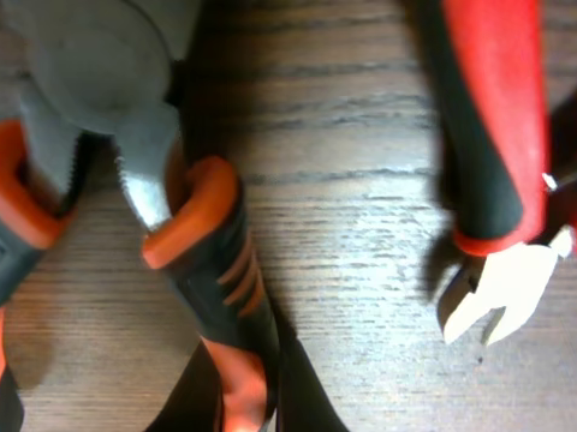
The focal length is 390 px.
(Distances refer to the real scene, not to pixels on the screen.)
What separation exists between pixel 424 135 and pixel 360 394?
7.7 centimetres

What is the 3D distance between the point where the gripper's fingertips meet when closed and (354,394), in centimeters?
3.7

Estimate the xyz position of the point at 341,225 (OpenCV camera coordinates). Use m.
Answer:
(0.010, 0.002, 0.077)

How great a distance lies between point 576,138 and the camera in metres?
0.071

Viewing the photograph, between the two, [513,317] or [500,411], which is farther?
[500,411]

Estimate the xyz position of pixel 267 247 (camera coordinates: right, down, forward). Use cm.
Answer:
(-0.4, 0.6, 7.9)

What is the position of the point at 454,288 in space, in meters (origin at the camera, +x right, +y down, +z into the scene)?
(0.033, 0.015, 0.083)

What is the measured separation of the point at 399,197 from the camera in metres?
0.075

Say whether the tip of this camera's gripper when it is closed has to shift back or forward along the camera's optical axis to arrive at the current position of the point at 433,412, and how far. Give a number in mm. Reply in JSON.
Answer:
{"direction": "forward", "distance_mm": 26}

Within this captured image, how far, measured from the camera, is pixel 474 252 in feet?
0.231

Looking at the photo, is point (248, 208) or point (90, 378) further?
point (90, 378)

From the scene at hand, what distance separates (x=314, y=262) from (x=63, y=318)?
6.0 centimetres

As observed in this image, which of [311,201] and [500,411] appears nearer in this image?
[311,201]

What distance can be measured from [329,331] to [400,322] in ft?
0.055

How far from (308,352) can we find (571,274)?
0.200ft

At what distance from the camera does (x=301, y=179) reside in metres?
0.071

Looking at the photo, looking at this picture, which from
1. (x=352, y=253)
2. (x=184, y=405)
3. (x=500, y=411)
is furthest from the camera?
(x=500, y=411)

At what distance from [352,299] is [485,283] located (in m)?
0.026

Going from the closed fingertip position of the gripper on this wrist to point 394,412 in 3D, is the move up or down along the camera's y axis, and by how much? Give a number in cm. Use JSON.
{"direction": "down", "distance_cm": 2.4}

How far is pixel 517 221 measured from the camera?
2.52 inches

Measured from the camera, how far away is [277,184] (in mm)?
71

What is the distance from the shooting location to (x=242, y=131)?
6.4 centimetres

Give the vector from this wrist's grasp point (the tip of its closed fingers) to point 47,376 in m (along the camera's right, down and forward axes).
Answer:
(-0.054, 0.008, 0.003)

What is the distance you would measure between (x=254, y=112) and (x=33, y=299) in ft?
0.214

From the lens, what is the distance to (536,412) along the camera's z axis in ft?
0.407

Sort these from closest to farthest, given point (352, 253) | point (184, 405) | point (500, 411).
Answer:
point (184, 405) → point (352, 253) → point (500, 411)

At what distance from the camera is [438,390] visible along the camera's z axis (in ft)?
0.373
